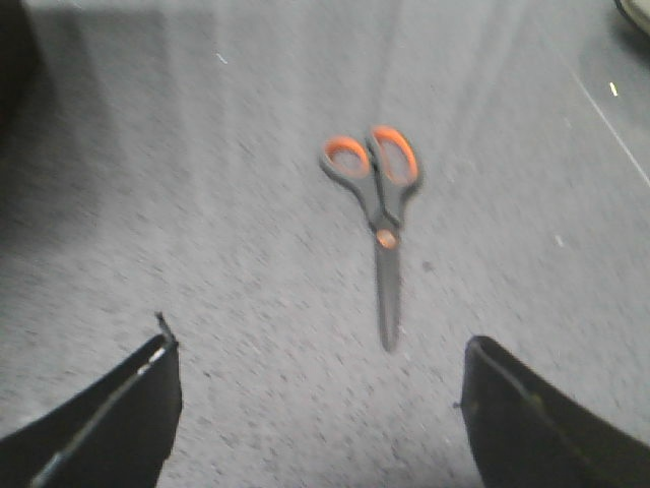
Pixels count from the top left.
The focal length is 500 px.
How far is the point at <207, 366> from me, looking through this camera? Round it. Don't use digits. -> twenty-eight centimetres
Which is closer to the camera if you compare the point at <131, 344> and the point at <335, 201>? -> the point at <131, 344>
Which of the point at <453, 470> and the point at <242, 258> is at the greater distance from the camera? -> the point at <242, 258>
What depth does the camera see the point at <192, 327> at? Round it. Don't use digits. -> twenty-nine centimetres
Looking at this photo, what's the depth of the point at <267, 268>? Round it. Don't use digits. -> thirty-two centimetres
Could you work out the distance between the point at <242, 258> and the point at <131, 344>? Round it. Don't use digits. -> eight centimetres
